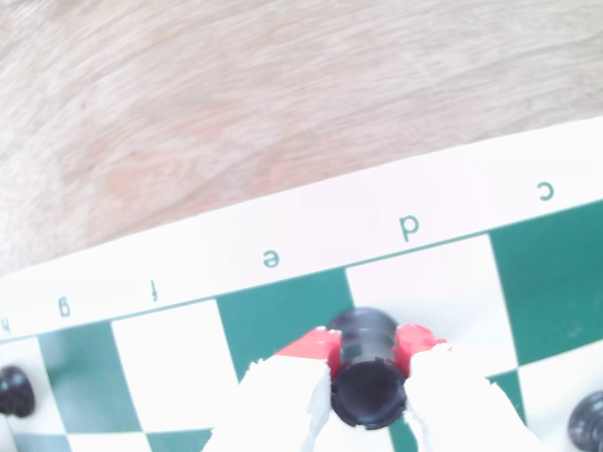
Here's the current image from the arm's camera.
Operator: Give the depth of pixel x=251, y=45 relative to the camera. Tell me briefly.
Robot: Approximately 0.146 meters.
Operator: Compute the norm of the vector from pixel x=521, y=245 to pixel x=587, y=382. Tell me briefly.
Robot: Around 0.045 meters.
Operator: How far away from the viewer does pixel x=521, y=245 sit? Tell me briefly.
Robot: Estimated at 0.125 meters.
Operator: does the camera sit more than 0.07 meters from pixel x=98, y=329
Robot: Yes
Operator: How far from the camera would you say pixel x=587, y=382 is? Tell me briefly.
Robot: I'd say 0.118 meters.
